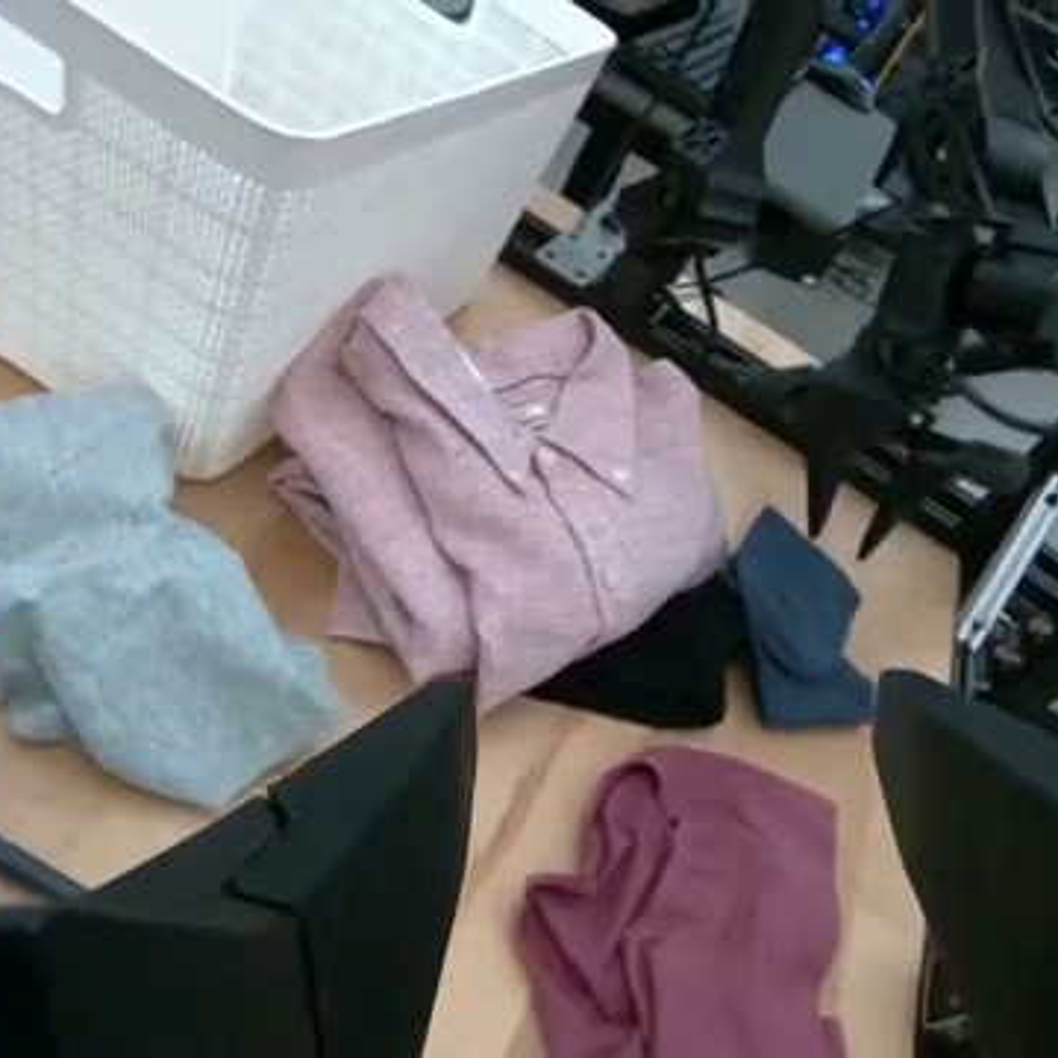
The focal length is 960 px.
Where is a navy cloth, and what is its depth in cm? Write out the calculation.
Location: (797, 589)
Opposite edges: (784, 518), (822, 723)
Size in pixels = sqrt((822 - 784)^2 + (723 - 518)^2) = 208 px
Actual size ≈ 13.6 cm
Depth = focal length * actual size / size in pixels = 960 * 13.6 / 208 = 62.8 cm
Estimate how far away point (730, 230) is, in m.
0.758
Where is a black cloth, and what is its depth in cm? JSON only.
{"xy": [653, 677], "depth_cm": 53.4}
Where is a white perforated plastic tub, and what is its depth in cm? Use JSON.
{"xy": [133, 174], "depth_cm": 39.1}
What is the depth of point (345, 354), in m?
0.501
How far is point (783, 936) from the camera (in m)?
0.443
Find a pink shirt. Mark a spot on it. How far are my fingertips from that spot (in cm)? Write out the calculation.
Where the fingertips would meet: pixel (669, 704), depth ≈ 11.0 cm
Pink shirt: pixel (498, 486), depth ≈ 48.6 cm
Forward = object depth - fingertip depth = 48.6 - 11.0 = 37.6 cm
Right of the fingertips ≈ -5.3 cm
Down from the fingertips ≈ -4.5 cm
Straight-line distance = sqrt(forward^2 + right^2 + down^2) = sqrt(37.6^2 + (-5.3)^2 + (-4.5)^2) = 38.2 cm
